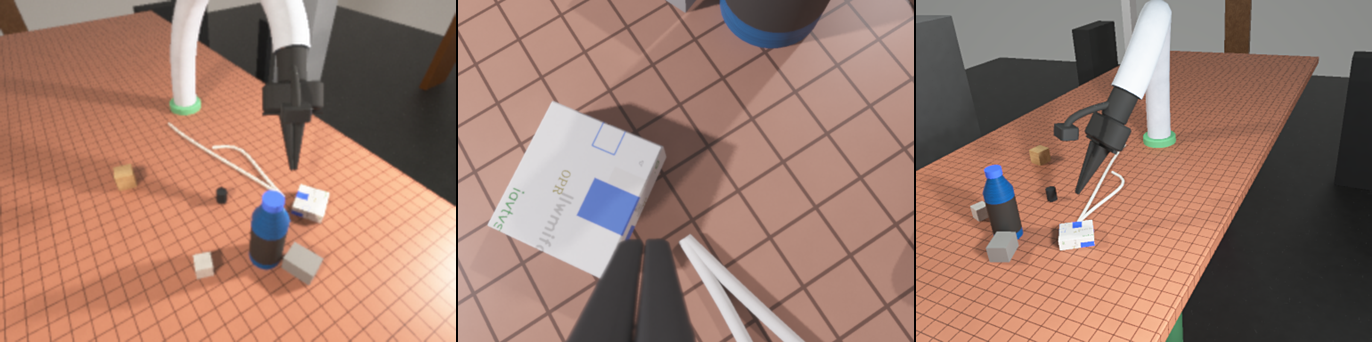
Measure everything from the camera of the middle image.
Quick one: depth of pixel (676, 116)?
The distance between the lens and pixel (676, 116) is 19.2 cm.
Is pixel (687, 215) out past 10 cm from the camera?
Yes
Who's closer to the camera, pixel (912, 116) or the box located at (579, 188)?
Looking at pixel (912, 116) and the box located at (579, 188), the camera sits closer to the box located at (579, 188).
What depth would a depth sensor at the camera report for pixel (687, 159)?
The z-distance from the camera to pixel (687, 159) is 18.7 cm.
